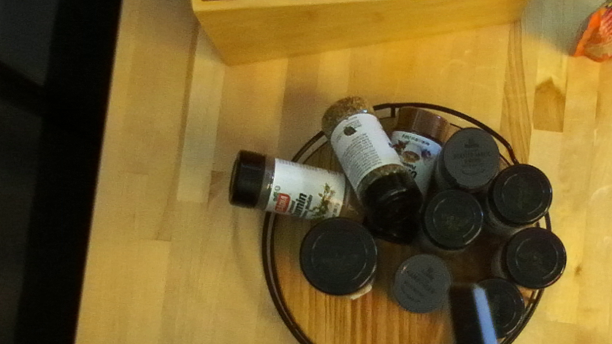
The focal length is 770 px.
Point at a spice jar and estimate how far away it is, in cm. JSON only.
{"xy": [378, 175], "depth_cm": 57.1}
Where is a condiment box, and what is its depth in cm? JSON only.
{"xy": [261, 28], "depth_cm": 62.3}
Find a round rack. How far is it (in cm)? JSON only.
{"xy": [358, 334], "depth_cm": 66.3}
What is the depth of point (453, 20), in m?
0.671
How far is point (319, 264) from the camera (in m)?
0.530
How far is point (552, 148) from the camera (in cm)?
68.8
